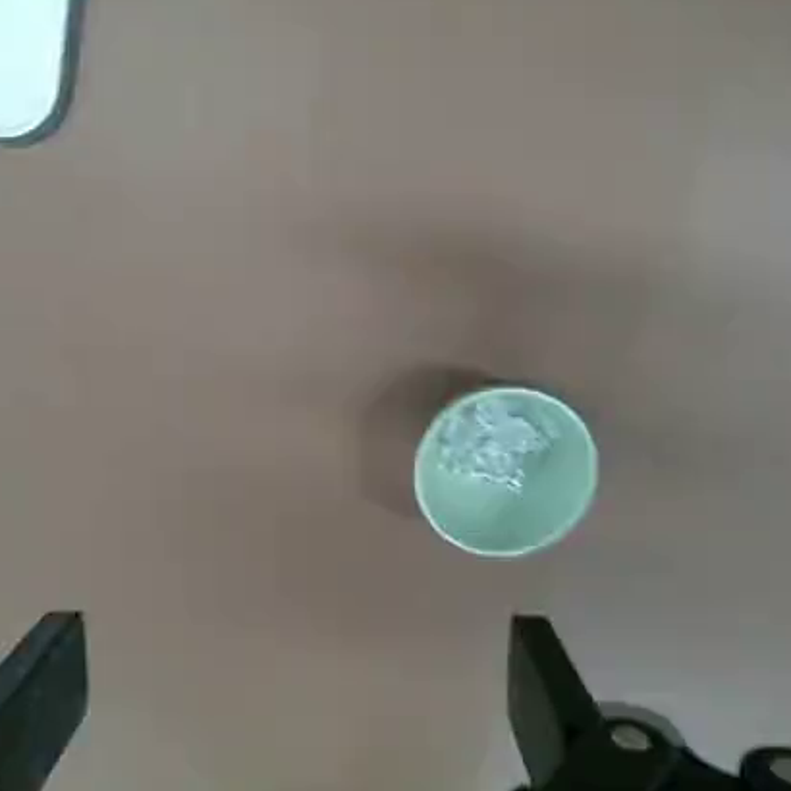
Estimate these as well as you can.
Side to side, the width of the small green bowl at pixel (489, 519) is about 120 millimeters.
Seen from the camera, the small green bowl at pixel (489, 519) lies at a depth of 527 millimeters.
